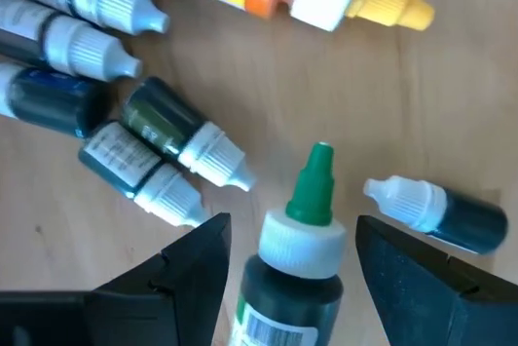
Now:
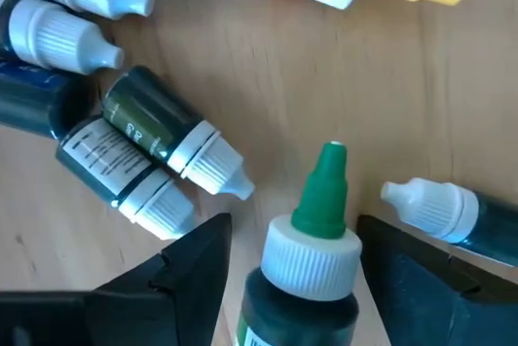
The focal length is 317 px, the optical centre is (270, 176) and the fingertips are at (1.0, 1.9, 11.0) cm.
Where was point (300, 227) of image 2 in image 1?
[293, 215]
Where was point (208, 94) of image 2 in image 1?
[214, 100]
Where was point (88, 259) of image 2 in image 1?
[101, 248]
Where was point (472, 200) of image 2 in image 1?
[441, 195]
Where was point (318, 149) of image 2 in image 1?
[309, 149]
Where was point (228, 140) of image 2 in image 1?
[231, 139]
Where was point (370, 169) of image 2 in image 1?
[355, 168]
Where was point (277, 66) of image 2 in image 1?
[274, 78]
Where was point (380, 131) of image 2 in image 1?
[363, 134]
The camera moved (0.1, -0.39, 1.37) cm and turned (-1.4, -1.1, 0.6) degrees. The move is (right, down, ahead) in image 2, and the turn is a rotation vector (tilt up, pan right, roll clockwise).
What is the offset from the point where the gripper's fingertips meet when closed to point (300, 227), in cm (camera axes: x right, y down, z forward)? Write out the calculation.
Same point in image 1: (293, 215)
Lens distortion: small
With the camera's turn undone = (293, 215) rotated by (1.4, 1.1, -0.6) degrees = (299, 207)
Parallax in y = 207 − 227 = -20 px
Pixels from centre = 207 − 176 = 31 px
Depth = (focal length × move down − pixels from centre × move ahead) ÷ parallax = (317 × (-0.39) − 31 × 1.37) ÷ (-20) = (-123.63 − 42.47) ÷ (-20) = -166.1 ÷ (-20) = 8.3 cm
Right of the camera = (x − centre x) × depth ÷ focal length = (300 − 270) × 8.3 ÷ 317 = 0.8 cm
Down from the camera = (y − centre y) × depth ÷ focal length = (227 − 176) × 8.3 ÷ 317 = 1.3 cm
Offset = (right, down, depth) − fingertips = (0.8, 1.3, 8.3) − (1.0, 1.9, 11.0) = (-0.2, -0.6, -2.7) cm
Between the fingers? maybe
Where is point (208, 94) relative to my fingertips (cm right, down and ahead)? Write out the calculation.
Same point in image 1: (214, 100)
Lens distortion: small
With the camera's turn undone = (214, 100) rotated by (1.4, 1.1, -0.6) degrees = (219, 93)
Parallax in x = 219 − 208 = 11 px
Pixels from centre = 219 − 270 = -51 px
Depth = (focal length × move right − pixels from centre × move ahead) ÷ parallax = (317 × 0.1 − (-51) × 1.37) ÷ 11 = (31.7 − (-69.87)) ÷ 11 = 101.57 ÷ 11 = 9.2 cm
Right of the camera = (x − centre x) × depth ÷ focal length = (208 − 270) × 9.2 ÷ 317 = -1.8 cm
Down from the camera = (y − centre y) × depth ÷ focal length = (94 − 176) × 9.2 ÷ 317 = -2.4 cm
Offset = (right, down, depth) − fingertips = (-1.8, -2.4, 9.2) − (1.0, 1.9, 11.0) = (-2.8, -4.3, -1.8) cm
Between the fingers? no
